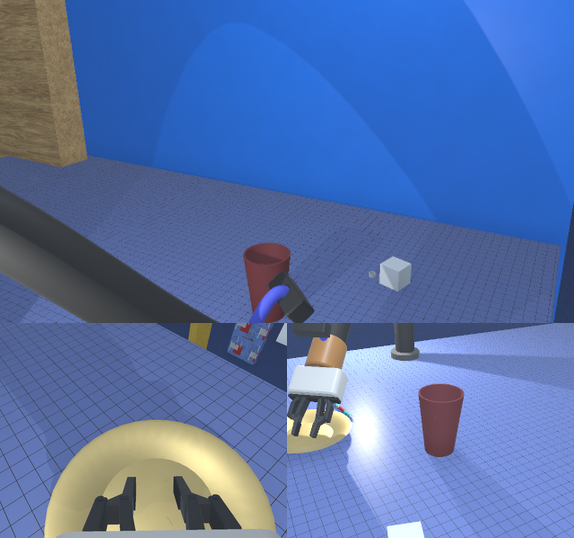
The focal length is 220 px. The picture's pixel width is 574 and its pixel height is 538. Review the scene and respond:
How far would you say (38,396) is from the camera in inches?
10.00

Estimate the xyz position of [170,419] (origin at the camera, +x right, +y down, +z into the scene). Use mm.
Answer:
(28, -12, 227)

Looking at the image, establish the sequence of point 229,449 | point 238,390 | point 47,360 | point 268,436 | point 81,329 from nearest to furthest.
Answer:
point 229,449, point 268,436, point 238,390, point 47,360, point 81,329

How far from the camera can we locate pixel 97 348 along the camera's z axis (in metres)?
0.314

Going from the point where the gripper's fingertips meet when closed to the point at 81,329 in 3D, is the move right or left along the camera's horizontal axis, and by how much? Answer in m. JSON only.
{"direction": "left", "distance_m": 0.110}

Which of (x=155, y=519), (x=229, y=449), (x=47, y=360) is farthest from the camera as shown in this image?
(x=47, y=360)

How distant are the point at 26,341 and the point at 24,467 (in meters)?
0.229

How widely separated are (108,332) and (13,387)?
16.6 cm

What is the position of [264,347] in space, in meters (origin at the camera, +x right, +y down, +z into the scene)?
(0.861, -0.590, 1.534)

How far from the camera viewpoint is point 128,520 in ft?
0.371

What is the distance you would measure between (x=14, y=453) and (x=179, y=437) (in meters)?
0.157

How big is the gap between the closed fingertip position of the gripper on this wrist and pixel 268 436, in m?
0.125

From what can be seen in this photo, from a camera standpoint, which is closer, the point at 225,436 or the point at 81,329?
the point at 225,436

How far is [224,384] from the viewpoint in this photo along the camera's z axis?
10.19 inches

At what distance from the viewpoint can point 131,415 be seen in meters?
0.232

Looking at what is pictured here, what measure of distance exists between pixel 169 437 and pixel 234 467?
5.9 centimetres

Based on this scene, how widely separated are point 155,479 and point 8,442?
0.151 meters

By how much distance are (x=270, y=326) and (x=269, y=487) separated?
1361mm

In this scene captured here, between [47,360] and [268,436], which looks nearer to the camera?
[268,436]

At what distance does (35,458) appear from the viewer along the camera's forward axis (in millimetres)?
202

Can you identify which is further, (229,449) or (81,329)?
(81,329)

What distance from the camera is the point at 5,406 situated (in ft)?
0.803

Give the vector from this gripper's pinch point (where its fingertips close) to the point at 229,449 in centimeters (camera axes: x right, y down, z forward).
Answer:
(6.4, -2.6, 1.2)

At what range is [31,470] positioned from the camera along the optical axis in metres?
0.194

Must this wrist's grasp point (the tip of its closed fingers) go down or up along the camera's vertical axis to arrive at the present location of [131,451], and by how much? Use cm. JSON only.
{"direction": "up", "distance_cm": 2.5}

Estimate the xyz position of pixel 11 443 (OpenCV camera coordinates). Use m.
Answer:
(-0.131, 0.013, 0.214)

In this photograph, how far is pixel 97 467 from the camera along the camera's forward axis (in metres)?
0.182
